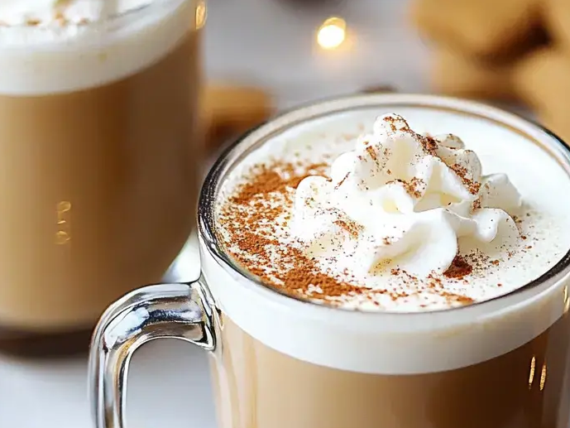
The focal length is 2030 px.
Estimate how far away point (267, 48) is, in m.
0.675
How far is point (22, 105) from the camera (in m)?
0.503
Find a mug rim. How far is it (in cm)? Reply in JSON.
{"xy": [397, 103], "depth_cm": 46.6}
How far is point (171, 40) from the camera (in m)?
0.519
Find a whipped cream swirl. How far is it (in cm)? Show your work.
Location: (406, 202)
Endpoints: (296, 200), (521, 204)
Size in the image = sqrt((521 - 296)^2 + (204 - 200)^2) = 225 px
True size ≈ 4.7 cm
Distance = focal length * true size / size in the image = 2030 * 4.7 / 225 = 42.4 cm
